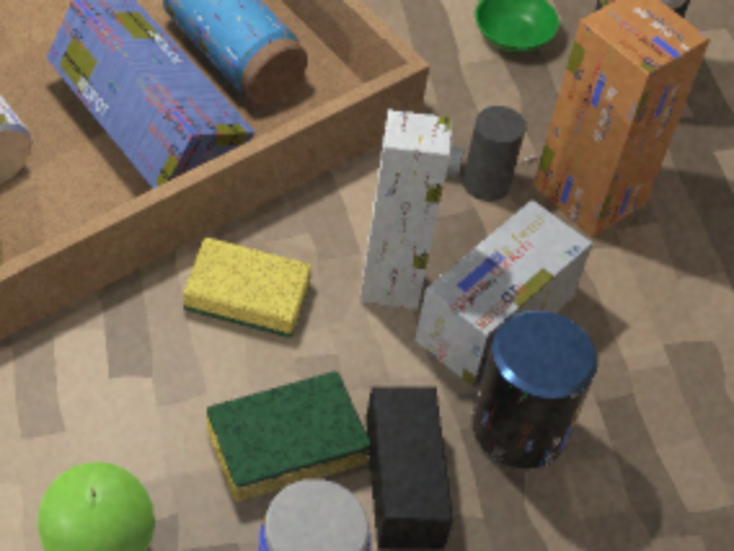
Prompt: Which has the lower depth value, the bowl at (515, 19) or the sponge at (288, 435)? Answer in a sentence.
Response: Looking at the bowl at (515, 19) and the sponge at (288, 435), the camera sits closer to the sponge.

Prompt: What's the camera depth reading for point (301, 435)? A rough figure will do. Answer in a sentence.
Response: The distance from the camera to point (301, 435) is 4 ft.

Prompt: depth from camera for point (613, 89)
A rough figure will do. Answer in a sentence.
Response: The depth of point (613, 89) is 4 ft.

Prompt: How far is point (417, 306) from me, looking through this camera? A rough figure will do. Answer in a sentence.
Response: Relative to the camera, point (417, 306) sits at a depth of 4 ft.

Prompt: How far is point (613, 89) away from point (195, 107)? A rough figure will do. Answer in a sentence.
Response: Measured point to point, point (613, 89) and point (195, 107) are 1 ft apart.

